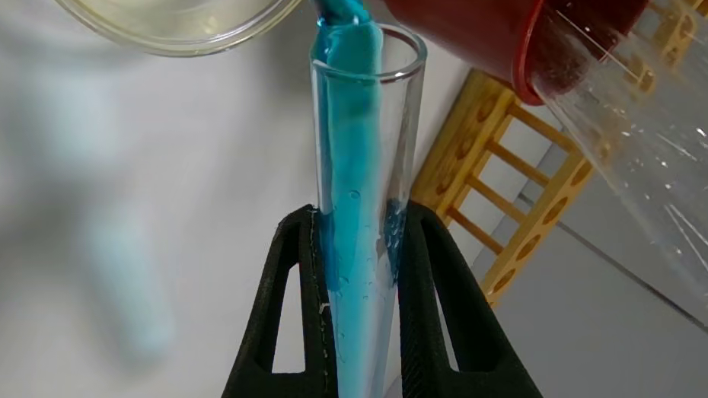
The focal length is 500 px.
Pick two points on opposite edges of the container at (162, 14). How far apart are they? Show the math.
Physical size ≈ 6.0 cm
Edges: (65, 9), (293, 9)
Size in pixels = 293 − 65 = 228 px
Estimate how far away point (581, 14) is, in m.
0.182
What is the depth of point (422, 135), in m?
0.314
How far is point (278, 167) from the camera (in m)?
0.249
